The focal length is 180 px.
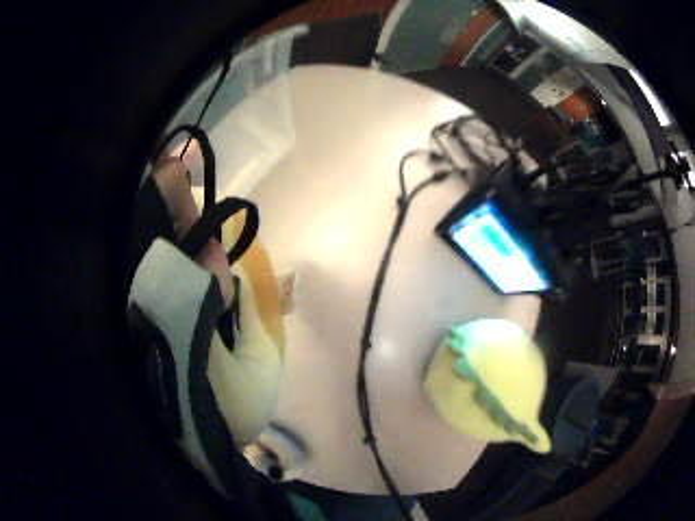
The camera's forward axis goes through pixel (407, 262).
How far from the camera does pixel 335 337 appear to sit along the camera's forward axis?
0.543ft

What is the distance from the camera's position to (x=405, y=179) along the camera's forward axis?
21.7cm

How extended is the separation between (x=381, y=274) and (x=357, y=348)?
84 millimetres

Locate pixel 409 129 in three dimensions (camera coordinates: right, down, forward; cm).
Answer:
(0.3, -21.9, 23.8)

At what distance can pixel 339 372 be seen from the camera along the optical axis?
15.9cm

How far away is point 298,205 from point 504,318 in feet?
1.038

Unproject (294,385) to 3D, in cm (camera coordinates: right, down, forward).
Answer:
(-12.6, 13.7, 14.0)

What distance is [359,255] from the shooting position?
187mm

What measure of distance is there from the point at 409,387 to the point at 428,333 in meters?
0.073

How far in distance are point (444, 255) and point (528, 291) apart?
0.373ft

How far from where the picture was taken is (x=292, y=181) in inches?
6.73

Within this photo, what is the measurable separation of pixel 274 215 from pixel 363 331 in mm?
163

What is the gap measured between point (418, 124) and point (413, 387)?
0.393 m

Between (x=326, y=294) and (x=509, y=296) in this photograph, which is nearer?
(x=326, y=294)

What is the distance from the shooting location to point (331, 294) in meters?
0.172

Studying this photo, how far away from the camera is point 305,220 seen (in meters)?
0.172

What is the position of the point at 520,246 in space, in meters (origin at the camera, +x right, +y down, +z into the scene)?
(0.102, -0.015, 0.140)

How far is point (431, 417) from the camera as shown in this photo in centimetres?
17.9

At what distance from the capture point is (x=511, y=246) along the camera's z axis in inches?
5.79
